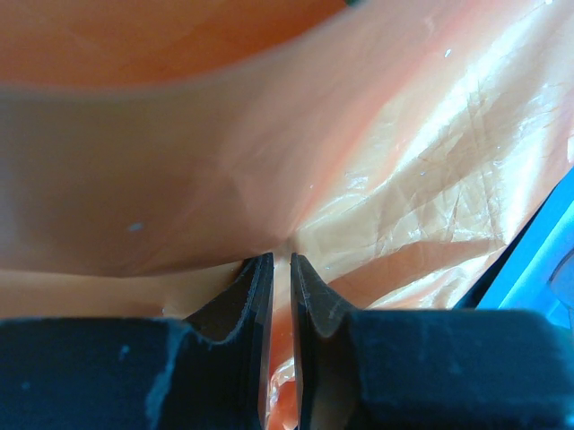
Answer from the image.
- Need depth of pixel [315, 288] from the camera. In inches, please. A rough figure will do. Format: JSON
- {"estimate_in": 4}
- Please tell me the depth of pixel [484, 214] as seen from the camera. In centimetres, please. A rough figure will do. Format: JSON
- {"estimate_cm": 20}
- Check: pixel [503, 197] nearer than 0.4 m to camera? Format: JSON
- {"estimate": true}
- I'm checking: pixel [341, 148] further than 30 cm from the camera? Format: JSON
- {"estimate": false}
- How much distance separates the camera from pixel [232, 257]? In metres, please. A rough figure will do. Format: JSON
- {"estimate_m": 0.14}
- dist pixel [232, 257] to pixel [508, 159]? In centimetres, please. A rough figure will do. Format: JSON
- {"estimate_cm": 17}
